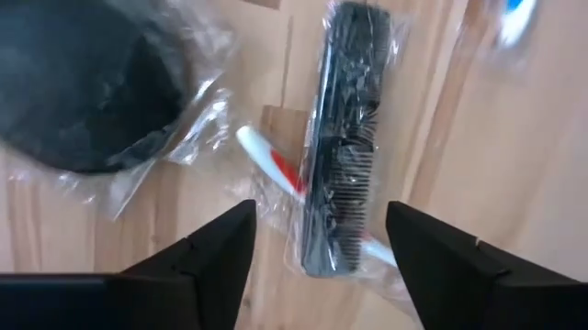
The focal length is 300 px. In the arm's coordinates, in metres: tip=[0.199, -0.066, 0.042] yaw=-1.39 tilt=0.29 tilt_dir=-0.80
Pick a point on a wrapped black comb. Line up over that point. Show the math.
Wrapped black comb: pixel (340, 147)
Spot straight below the gripper: (303, 197)
Error right in the picture ≈ 0.016 m
Error up in the picture ≈ 0.022 m
Picture right, in the arm's axes = (cos(yaw), sin(yaw)) = (cos(-1.39), sin(-1.39)) = (0.180, -0.984)
Picture up, in the arm's axes = (-sin(yaw), cos(yaw)) = (0.984, 0.180)
Move = error right × picture right + error up × picture up = 0.016 × (0.180, -0.984) + 0.022 × (0.984, 0.180) = (0.025, -0.012) m
Goal = tip + move = (0.199, -0.066) + (0.025, -0.012) = (0.224, -0.078) m
Length of the move = √(0.025² + (-0.012)²) = 0.028 m
Lined up to begin with (within 0.02 m)? 0.028 ≥ 0.02, so no
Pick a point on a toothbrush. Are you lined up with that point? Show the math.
Toothbrush: pixel (270, 165)
Spot straight below the gripper: (303, 197)
Error right in the picture ≈ -0.015 m
Error up in the picture ≈ 0.015 m
Picture right, in the arm's axes = (cos(yaw), sin(yaw)) = (cos(-1.39), sin(-1.39)) = (0.180, -0.984)
Picture up, in the arm's axes = (-sin(yaw), cos(yaw)) = (0.984, 0.180)
Move = error right × picture right + error up × picture up = -0.015 × (0.180, -0.984) + 0.015 × (0.984, 0.180) = (0.012, 0.017) m
Goal = tip + move = (0.199, -0.066) + (0.012, 0.017) = (0.211, -0.049) m
Length of the move = √(0.012² + 0.017²) = 0.021 m
Lined up (within 0.02 m)? 0.021 ≥ 0.02, so no
